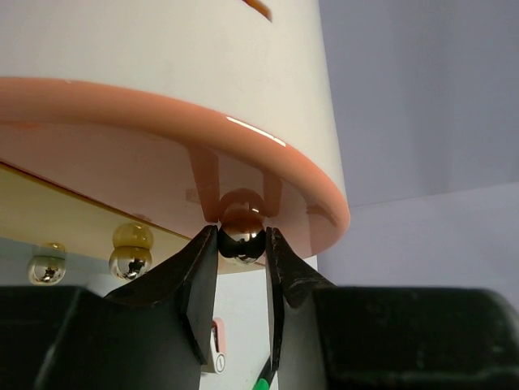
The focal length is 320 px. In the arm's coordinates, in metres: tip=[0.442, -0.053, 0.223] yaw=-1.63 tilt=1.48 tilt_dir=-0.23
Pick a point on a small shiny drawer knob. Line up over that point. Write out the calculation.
Small shiny drawer knob: at (132, 239)
Going straight down, the gripper lands at: (242, 233)
Error right in the image ≈ -0.008 m
Error up in the image ≈ 0.006 m
Image right, in the arm's axes = (cos(yaw), sin(yaw)) = (cos(-1.63), sin(-1.63)) = (-0.059, -0.998)
Image up, in the arm's axes = (-sin(yaw), cos(yaw)) = (0.998, -0.059)
Move = error right × image right + error up × image up = -0.008 × (-0.059, -0.998) + 0.006 × (0.998, -0.059) = (0.006, 0.008) m
Target = tip + move = (0.442, -0.053) + (0.006, 0.008) = (0.448, -0.045) m
Distance to move = √(0.006² + 0.008²) = 0.010 m
Lined up before the move (within 0.02 m)? 0.010 < 0.02, so yes
